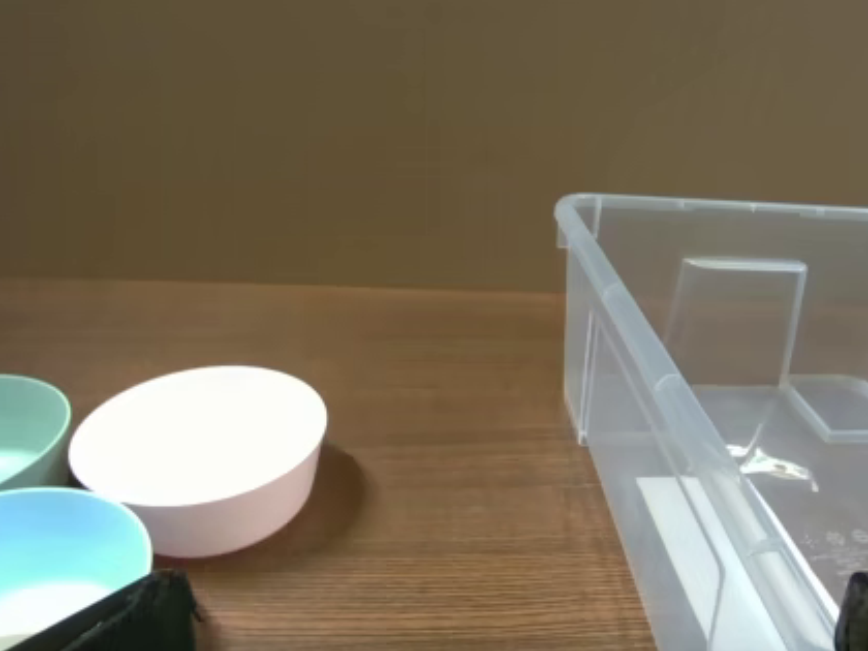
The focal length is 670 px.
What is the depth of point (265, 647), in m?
0.282
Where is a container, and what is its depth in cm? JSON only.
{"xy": [860, 393], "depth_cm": 50.1}
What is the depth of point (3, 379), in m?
0.372
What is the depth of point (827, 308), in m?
0.483
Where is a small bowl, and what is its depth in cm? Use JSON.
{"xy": [195, 449], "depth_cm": 38.5}
